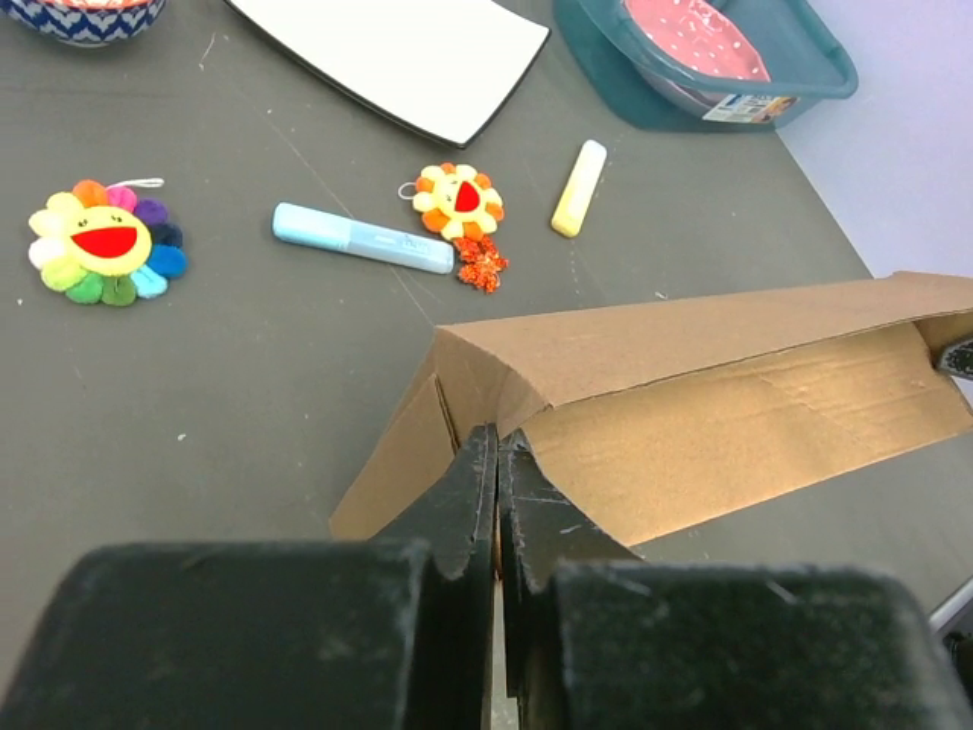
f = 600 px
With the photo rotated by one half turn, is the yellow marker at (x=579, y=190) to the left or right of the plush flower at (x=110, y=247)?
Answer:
Left.
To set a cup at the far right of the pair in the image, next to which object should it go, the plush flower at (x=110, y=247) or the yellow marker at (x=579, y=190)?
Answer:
The yellow marker.
